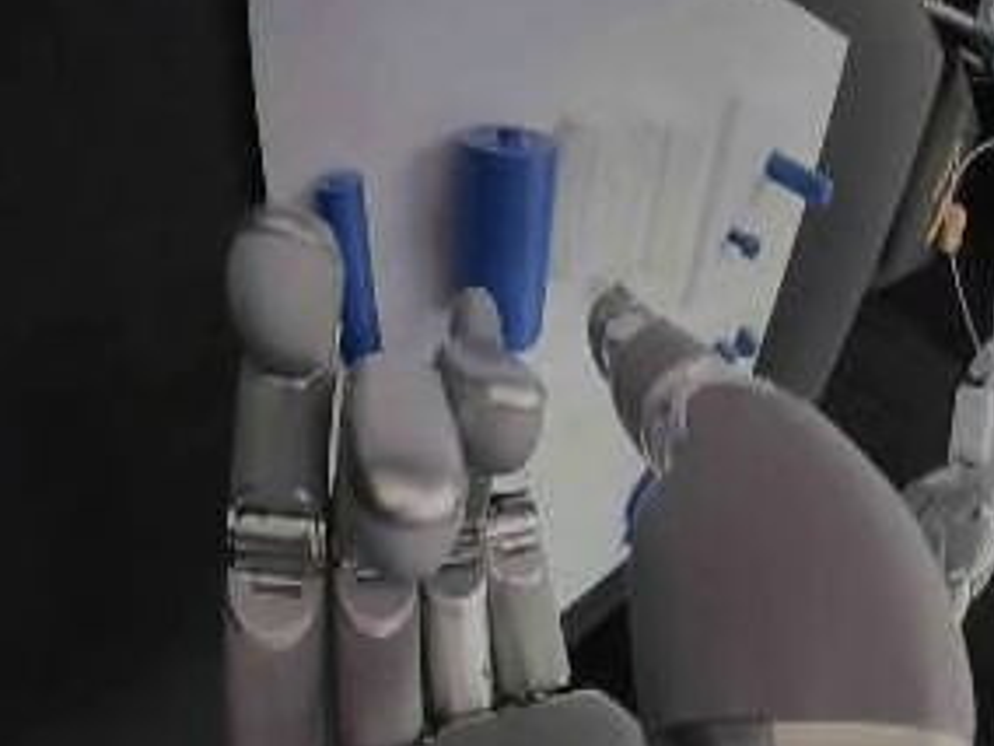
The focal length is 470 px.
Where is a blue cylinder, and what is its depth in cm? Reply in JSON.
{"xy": [509, 180], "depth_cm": 13.4}
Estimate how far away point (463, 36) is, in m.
0.127
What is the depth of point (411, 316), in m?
0.165
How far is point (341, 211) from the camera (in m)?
0.120
